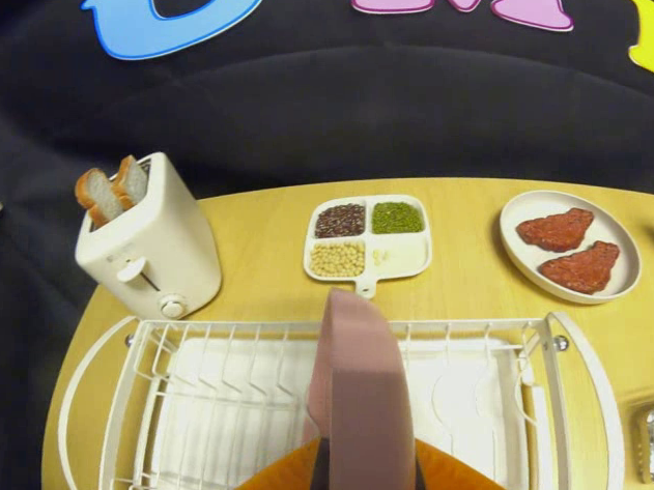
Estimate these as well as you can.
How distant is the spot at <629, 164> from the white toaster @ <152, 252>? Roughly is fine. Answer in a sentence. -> I'd say 0.85 meters.
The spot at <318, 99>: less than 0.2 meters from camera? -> no
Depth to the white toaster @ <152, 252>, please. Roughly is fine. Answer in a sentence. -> It's about 0.32 meters away.
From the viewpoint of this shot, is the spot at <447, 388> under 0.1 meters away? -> no
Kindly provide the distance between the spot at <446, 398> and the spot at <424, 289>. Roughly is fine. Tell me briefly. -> Best guess: 0.14 meters.
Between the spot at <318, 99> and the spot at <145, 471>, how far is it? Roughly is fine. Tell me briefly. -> Looks like 0.61 meters.
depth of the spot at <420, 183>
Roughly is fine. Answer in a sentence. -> The depth is 0.51 meters.
